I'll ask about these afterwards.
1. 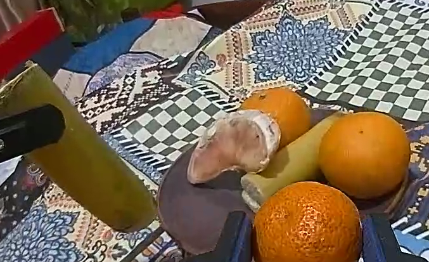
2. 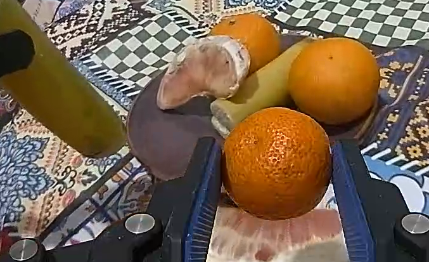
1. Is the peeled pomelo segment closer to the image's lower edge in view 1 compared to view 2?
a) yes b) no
a
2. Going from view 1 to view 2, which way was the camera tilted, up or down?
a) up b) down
b
